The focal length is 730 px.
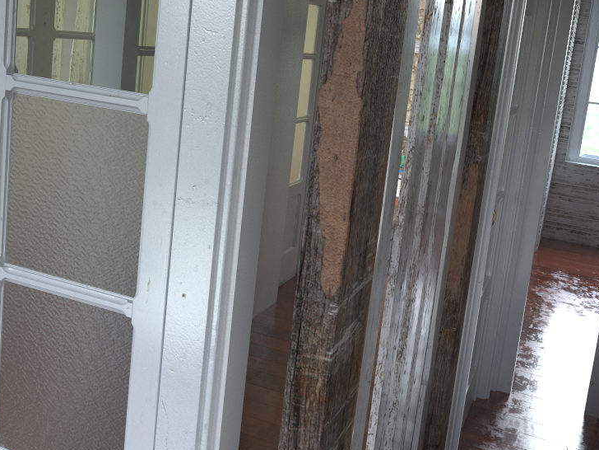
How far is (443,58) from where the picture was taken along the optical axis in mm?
1653

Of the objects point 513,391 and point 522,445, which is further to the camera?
point 513,391

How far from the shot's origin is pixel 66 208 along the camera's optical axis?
1.59 meters

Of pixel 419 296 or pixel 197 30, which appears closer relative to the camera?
pixel 197 30

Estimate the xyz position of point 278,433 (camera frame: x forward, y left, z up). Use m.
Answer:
(3.38, 0.09, -0.93)

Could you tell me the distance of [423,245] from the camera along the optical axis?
1818 mm

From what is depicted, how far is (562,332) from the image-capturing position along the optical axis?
16.2 ft

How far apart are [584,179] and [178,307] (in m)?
6.46

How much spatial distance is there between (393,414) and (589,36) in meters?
6.17

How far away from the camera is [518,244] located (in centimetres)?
379

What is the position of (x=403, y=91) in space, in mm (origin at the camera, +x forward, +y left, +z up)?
(1359, -197, 253)

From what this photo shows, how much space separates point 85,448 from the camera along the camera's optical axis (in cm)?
170

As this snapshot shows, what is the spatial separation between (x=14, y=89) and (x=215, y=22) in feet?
1.72

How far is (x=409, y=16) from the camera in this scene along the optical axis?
51.1 inches

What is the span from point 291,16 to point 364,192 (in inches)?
132

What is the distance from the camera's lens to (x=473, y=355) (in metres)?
3.60

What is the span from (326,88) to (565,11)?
291cm

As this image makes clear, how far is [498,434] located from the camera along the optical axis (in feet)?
11.7

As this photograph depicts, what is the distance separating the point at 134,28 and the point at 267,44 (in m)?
0.28

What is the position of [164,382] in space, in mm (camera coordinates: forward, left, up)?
(1548, 277, -321)

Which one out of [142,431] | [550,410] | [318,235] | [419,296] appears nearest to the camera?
[318,235]

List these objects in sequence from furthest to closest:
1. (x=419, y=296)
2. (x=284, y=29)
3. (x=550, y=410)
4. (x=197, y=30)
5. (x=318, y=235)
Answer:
(x=284, y=29)
(x=550, y=410)
(x=419, y=296)
(x=197, y=30)
(x=318, y=235)

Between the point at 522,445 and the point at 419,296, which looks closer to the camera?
the point at 419,296
